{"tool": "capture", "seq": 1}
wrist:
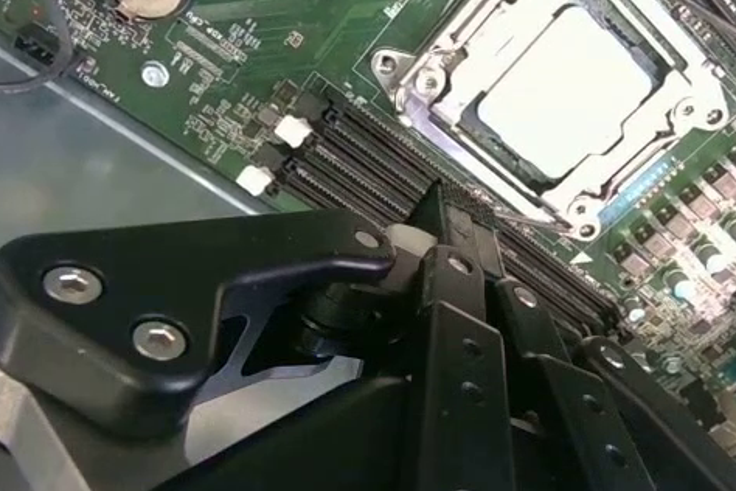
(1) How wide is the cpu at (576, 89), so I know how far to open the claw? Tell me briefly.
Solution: About 4.4 centimeters, judging by the image.
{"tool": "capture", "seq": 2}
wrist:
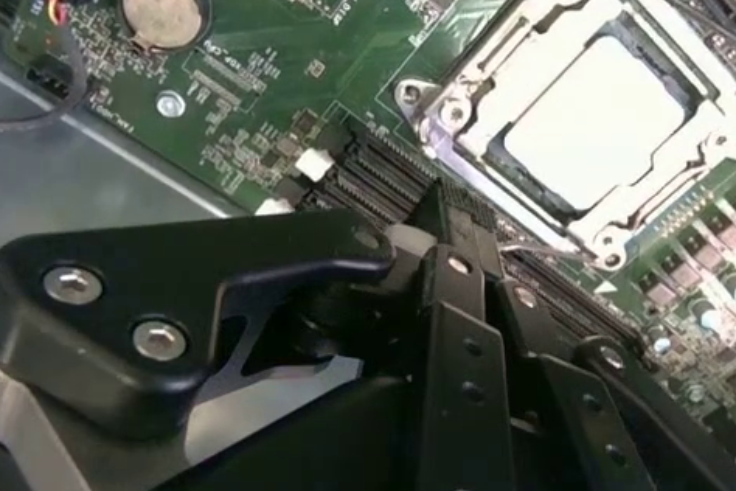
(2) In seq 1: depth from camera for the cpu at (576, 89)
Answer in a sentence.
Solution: I'd say 18.8 centimeters.
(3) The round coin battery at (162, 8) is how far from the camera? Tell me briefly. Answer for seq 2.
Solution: Roughly 16.1 centimeters from the viewpoint.
